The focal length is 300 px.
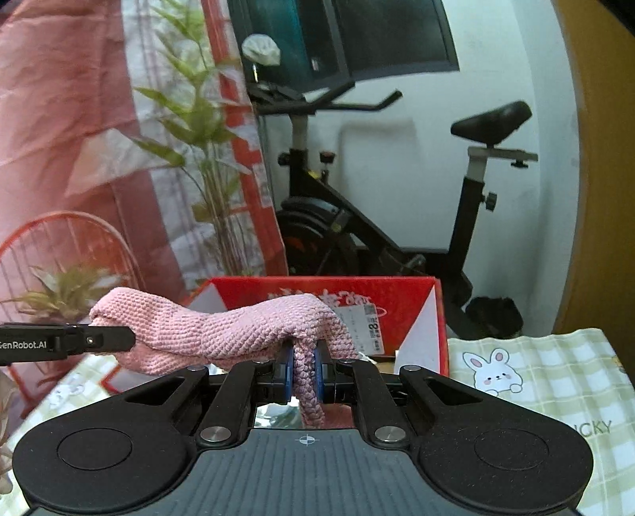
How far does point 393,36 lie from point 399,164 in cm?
58.5

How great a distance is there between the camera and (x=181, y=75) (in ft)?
2.040

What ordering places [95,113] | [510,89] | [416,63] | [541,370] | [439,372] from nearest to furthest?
[439,372], [541,370], [95,113], [510,89], [416,63]

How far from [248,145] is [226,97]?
173 mm

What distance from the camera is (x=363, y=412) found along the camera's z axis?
2.54 inches

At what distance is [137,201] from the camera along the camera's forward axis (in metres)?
0.615

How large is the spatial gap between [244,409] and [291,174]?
1.031 meters

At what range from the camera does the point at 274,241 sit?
100.6 centimetres

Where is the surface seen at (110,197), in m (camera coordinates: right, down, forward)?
(-0.442, -0.185, 0.555)

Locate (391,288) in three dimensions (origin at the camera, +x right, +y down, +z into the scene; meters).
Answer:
(0.099, 0.012, 0.327)

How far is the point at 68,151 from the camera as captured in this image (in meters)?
0.441

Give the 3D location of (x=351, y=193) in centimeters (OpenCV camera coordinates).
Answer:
(20.0, -36.2, 122.1)

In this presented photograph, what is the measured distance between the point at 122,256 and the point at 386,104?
3.142 ft

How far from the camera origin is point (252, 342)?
5.92 inches

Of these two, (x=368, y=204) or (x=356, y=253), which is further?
(x=368, y=204)

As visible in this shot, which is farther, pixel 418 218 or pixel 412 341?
pixel 418 218

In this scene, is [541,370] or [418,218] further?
[418,218]

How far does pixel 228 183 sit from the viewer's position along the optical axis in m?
0.830

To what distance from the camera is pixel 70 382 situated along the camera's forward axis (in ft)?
1.372

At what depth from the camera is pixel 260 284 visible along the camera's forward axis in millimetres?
387

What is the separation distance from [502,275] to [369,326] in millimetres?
954

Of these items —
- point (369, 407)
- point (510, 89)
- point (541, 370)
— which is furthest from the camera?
point (510, 89)

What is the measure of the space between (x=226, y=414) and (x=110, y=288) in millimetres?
684
